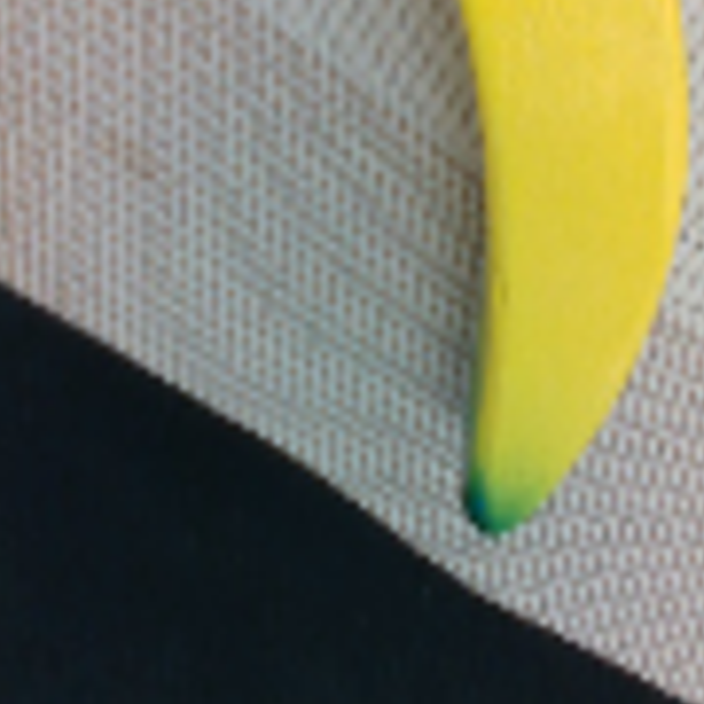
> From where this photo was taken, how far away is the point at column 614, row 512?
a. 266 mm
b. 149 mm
b
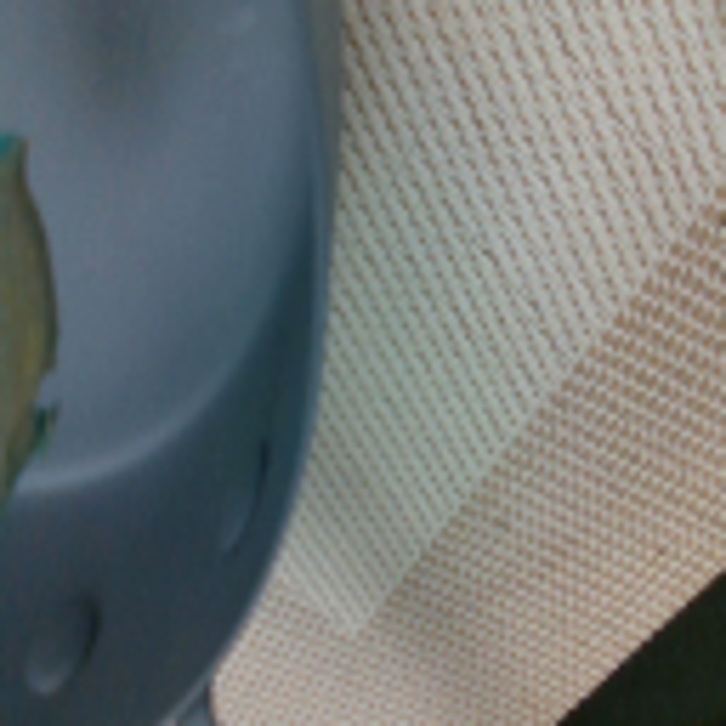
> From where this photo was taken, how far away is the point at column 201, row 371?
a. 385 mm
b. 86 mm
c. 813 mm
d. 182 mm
b
